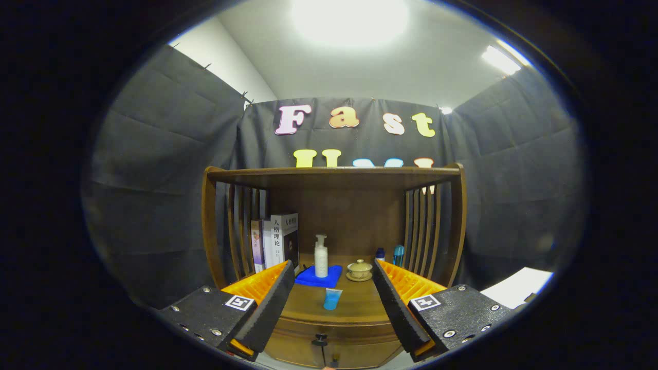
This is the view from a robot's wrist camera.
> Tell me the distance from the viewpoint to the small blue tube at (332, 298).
Approximately 35.0 cm
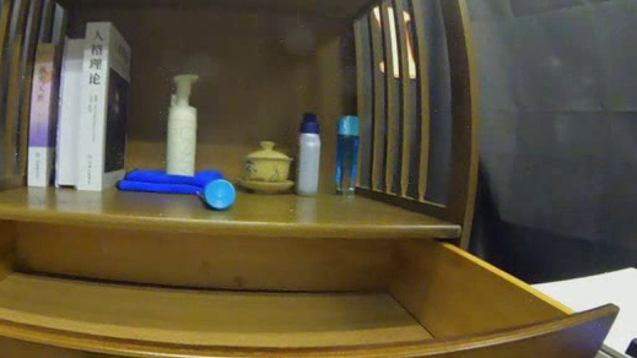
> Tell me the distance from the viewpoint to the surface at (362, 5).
Approximately 64.0 cm
